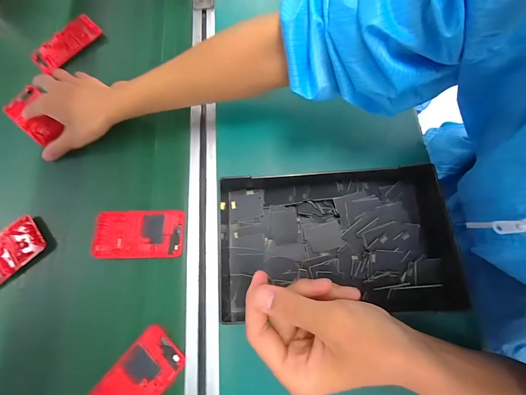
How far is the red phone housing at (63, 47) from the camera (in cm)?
47.7
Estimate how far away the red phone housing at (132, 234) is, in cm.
36.4
